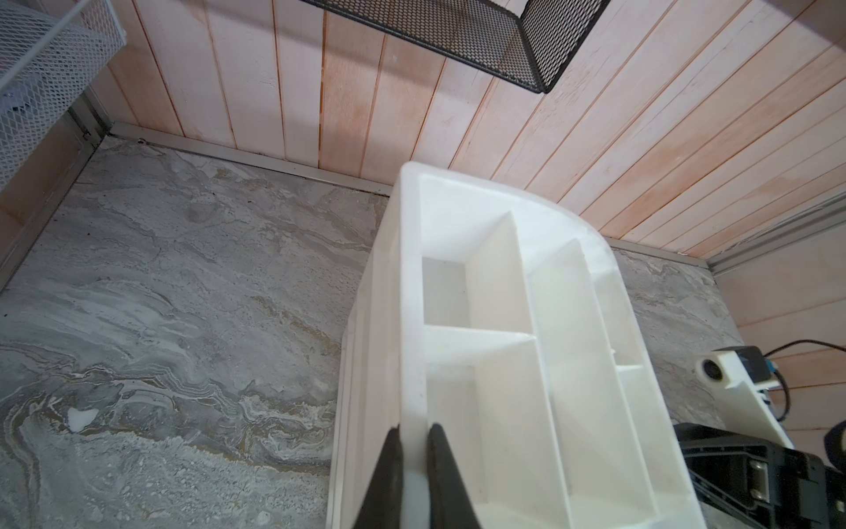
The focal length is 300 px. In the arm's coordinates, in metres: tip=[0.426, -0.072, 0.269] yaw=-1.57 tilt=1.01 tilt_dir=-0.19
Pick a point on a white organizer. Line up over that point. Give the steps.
White organizer: at (495, 342)
Going straight down, the gripper lands at: (415, 438)
Error right in the picture ≈ 0.056 m
Error up in the picture ≈ 0.044 m
Picture right, in the arm's axes = (cos(yaw), sin(yaw)) = (cos(-1.57), sin(-1.57)) = (0.001, -1.000)
Picture up, in the arm's axes = (-sin(yaw), cos(yaw)) = (1.000, 0.001)
Move = error right · picture right + error up · picture up = 0.056 · (0.001, -1.000) + 0.044 · (1.000, 0.001) = (0.044, -0.056) m
Target = tip + move = (0.426, -0.072) + (0.044, -0.056) = (0.470, -0.128) m
Length of the move = √(0.044² + (-0.056)²) = 0.071 m
Lined up already (within 0.02 m)? 0.071 ≥ 0.02, so no
